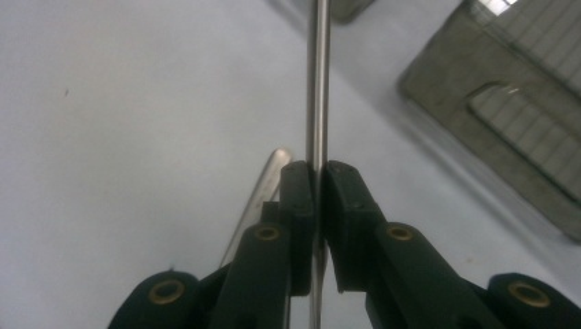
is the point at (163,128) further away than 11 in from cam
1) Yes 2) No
2
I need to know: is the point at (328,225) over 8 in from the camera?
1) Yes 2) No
2
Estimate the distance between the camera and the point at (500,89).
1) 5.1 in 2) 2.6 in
1
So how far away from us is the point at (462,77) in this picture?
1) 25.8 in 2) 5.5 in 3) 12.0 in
2
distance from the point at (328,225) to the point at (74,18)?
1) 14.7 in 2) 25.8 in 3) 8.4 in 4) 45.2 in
3
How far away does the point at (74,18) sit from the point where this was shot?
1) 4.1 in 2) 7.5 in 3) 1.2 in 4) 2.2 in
2
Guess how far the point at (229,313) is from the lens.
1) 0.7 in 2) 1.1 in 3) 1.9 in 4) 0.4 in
3
